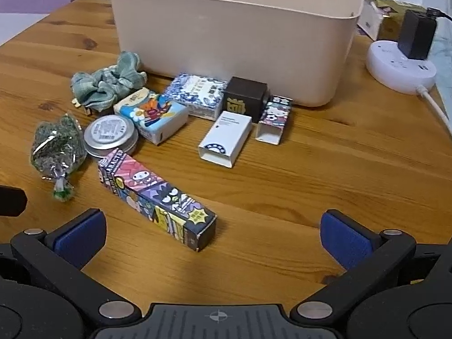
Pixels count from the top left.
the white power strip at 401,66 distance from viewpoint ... 408 mm
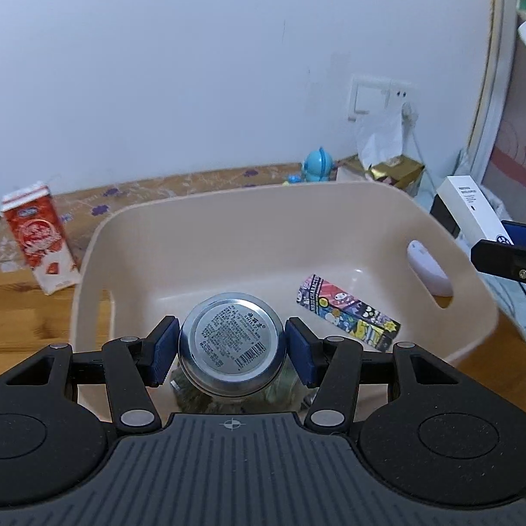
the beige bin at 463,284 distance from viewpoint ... 215 mm
